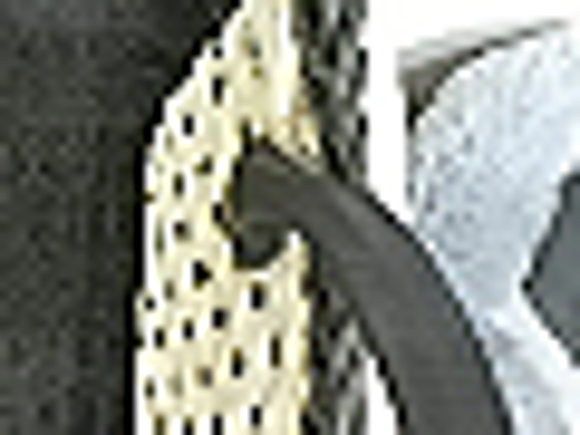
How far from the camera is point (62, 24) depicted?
342 mm

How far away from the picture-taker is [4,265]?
324 millimetres

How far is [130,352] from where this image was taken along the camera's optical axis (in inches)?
13.29

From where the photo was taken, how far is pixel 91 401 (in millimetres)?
330

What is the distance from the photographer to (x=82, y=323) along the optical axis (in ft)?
1.089

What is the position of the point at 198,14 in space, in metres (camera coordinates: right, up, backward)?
(-0.038, 0.083, -0.361)

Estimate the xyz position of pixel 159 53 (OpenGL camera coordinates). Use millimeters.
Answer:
(-53, 66, -354)

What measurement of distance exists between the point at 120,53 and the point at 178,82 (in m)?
0.026

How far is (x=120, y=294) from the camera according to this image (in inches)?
13.33

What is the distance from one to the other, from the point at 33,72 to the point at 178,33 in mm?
61

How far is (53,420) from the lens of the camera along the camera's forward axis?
0.325m

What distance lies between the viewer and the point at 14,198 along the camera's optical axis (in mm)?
328

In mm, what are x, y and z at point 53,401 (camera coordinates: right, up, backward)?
(-90, -70, -325)

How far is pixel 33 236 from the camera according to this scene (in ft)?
1.079
